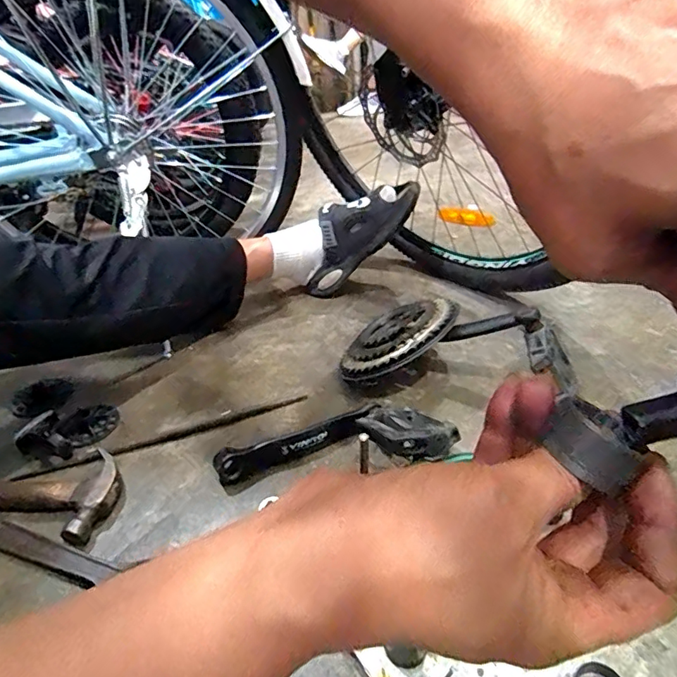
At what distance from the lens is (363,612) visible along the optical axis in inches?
5.89

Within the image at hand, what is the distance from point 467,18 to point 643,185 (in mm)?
74

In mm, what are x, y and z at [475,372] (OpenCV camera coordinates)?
(180, 45, 647)

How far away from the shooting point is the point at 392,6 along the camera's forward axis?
166 mm

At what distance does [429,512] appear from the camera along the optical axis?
0.509 ft

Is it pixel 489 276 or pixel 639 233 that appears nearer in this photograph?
pixel 639 233

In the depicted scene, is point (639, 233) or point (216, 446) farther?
point (216, 446)

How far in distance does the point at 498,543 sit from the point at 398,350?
439 millimetres

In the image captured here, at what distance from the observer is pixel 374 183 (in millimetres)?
904

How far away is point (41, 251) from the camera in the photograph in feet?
1.82

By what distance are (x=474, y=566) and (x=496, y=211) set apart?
0.63m

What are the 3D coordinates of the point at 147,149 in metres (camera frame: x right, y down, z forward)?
(-0.287, -0.283, 0.728)

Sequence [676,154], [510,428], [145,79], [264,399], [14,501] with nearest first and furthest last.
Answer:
[676,154], [510,428], [14,501], [264,399], [145,79]

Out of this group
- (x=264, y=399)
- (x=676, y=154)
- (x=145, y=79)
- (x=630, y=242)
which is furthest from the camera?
(x=145, y=79)

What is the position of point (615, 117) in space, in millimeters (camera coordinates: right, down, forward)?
(79, -63, 138)

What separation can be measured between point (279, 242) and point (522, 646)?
0.70m

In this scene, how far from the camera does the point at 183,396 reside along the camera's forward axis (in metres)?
0.67

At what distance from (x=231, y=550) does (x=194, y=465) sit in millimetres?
427

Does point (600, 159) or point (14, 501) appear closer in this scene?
point (600, 159)

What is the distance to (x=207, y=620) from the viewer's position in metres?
0.14

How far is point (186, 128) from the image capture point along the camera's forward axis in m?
0.83

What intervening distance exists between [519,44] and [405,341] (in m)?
0.46

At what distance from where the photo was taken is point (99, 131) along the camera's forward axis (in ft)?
2.26
